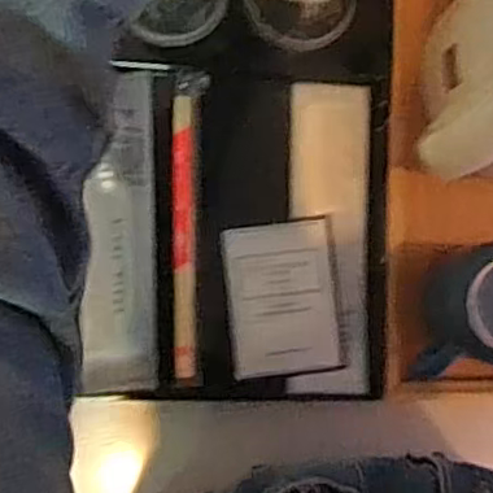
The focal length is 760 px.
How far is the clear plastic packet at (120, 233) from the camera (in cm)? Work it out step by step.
Edge pixels: (120, 77), (120, 393)
Physical size ≈ 21.2 cm
Size in pixels = 393 − 77 = 316 px
Distance = focal length × physical size ÷ size in pixels = 760 × 21.2 ÷ 316 = 51.0 cm
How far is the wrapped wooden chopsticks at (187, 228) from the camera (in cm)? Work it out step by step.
Edge pixels: (192, 71), (180, 384)
Physical size ≈ 21.4 cm
Size in pixels = √((192 − 180)² + (384 − 71)²) = 313 px
Distance = focal length × physical size ÷ size in pixels = 760 × 21.4 ÷ 313 = 52.0 cm
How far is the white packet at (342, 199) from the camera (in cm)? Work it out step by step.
Edge pixels: (327, 84), (325, 395)
Physical size ≈ 21.7 cm
Size in pixels = √((327 − 325)² + (395 − 84)²) = 311 px
Distance = focal length × physical size ÷ size in pixels = 760 × 21.7 ÷ 311 = 53.0 cm
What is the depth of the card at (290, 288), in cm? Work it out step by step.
Edge pixels: (273, 223), (289, 375)
Physical size ≈ 10.6 cm
Size in pixels = √((289 − 273)² + (375 − 223)²) = 153 px
Distance = focal length × physical size ÷ size in pixels = 760 × 10.6 ÷ 153 = 52.7 cm
